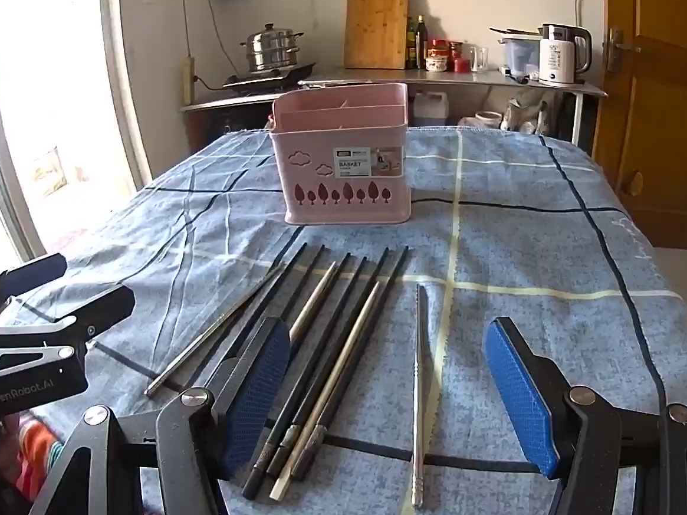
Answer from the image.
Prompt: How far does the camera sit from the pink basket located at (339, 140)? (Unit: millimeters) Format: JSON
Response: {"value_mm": 365}

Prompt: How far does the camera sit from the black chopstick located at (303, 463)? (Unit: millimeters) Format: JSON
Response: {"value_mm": 176}

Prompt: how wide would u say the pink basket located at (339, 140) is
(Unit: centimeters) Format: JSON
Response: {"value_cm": 14.0}

